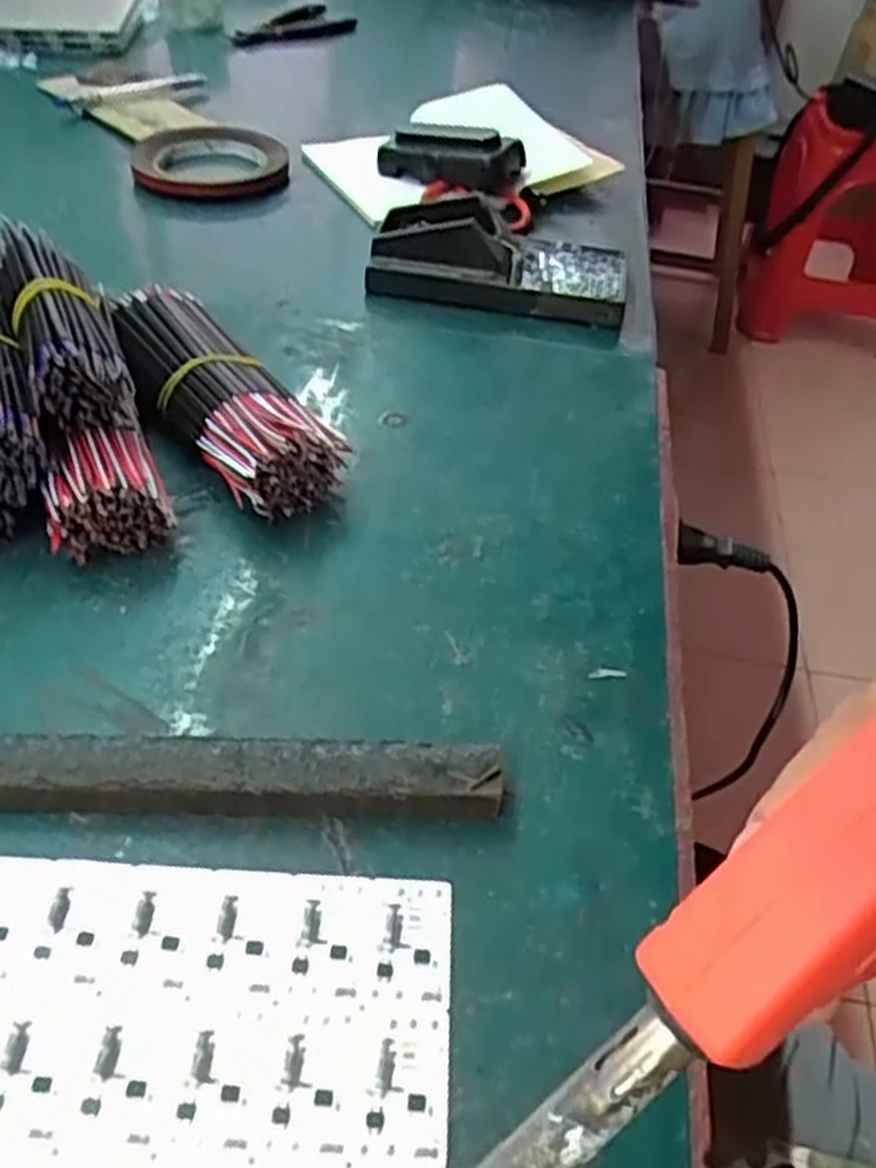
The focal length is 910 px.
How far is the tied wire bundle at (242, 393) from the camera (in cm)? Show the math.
Opposite edges: (111, 302), (326, 500)
Actual span ≈ 14.5 cm
Span in pixels = √((326 − 111)² + (500 − 302)²) = 292 px
Depth = focal length × actual span ÷ span in pixels = 910 × 14.5 ÷ 292 = 45.2 cm
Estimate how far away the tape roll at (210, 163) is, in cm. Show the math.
Opposite edges: (131, 163), (290, 163)
Actual span ≈ 12.1 cm
Span in pixels = 290 − 131 = 159 px
Depth = focal length × actual span ÷ span in pixels = 910 × 12.1 ÷ 159 = 69.3 cm
